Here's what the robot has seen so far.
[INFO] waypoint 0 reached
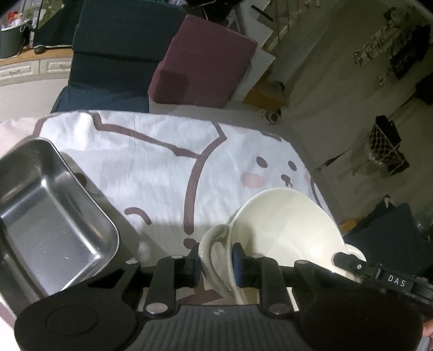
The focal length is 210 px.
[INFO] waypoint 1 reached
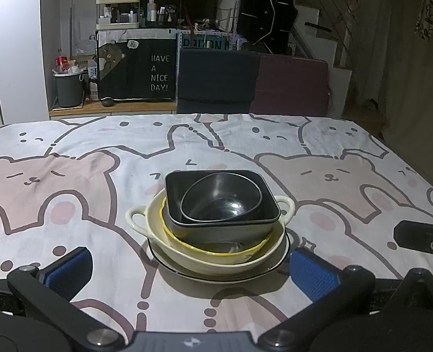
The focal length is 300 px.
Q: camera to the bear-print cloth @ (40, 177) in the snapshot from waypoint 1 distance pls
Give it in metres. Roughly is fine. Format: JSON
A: {"value_m": 0.52}
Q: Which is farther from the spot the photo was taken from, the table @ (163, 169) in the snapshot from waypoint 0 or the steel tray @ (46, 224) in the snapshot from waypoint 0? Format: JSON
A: {"value": "table"}
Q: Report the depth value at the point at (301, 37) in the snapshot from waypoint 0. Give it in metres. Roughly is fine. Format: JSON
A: {"value_m": 2.03}
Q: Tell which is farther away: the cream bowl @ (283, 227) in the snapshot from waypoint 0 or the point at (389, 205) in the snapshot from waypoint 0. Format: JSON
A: {"value": "point at (389, 205) in the snapshot from waypoint 0"}
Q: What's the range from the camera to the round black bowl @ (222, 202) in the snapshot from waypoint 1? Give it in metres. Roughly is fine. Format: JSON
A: {"value_m": 0.40}
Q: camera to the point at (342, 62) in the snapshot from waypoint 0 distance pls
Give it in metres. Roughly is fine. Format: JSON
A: {"value_m": 1.88}
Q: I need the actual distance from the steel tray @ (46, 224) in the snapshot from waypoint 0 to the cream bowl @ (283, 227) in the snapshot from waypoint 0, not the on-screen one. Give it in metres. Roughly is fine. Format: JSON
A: {"value_m": 0.24}
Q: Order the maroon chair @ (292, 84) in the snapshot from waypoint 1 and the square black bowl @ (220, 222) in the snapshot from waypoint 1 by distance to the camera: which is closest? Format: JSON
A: {"value": "square black bowl"}
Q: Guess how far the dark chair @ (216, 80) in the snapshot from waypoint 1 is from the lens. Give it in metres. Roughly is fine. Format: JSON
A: {"value_m": 1.39}
